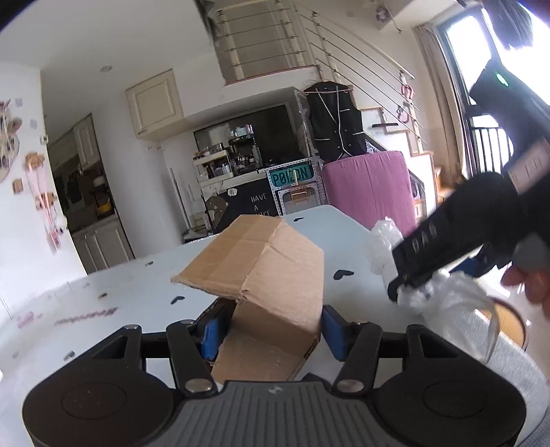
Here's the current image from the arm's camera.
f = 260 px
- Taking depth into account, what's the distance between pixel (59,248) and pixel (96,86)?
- 144.6 cm
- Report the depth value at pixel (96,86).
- 139.4 cm
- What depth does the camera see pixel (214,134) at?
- 235.2 cm
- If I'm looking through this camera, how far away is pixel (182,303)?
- 36.7 cm
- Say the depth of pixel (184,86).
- 176.1 cm
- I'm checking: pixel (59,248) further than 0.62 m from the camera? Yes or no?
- yes
